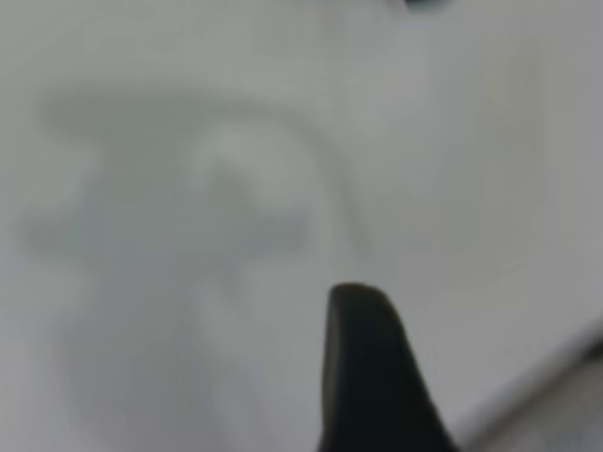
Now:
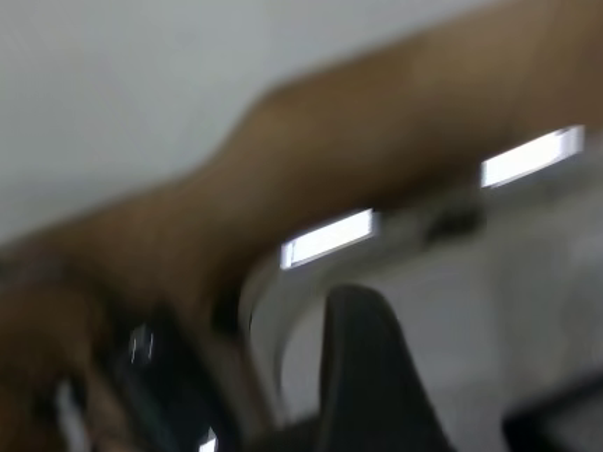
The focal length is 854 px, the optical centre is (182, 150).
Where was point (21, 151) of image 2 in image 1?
out of view
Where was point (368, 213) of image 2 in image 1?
out of view
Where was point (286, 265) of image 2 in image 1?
out of view
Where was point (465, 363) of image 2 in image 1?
out of view
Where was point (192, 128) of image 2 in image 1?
out of view
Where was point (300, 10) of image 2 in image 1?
[452, 389]
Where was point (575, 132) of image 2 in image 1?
out of view
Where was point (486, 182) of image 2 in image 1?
out of view
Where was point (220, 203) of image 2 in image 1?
out of view
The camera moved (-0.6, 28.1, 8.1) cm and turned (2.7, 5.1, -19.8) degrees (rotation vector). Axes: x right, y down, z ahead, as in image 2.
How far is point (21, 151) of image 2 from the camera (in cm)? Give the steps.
Same point in image 1: out of view, so can't triangulate
Depth by eye ~ 43.6 cm
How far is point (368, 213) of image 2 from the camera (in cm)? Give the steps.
Same point in image 1: out of view, so can't triangulate
Depth by eye ~ 45.0 cm
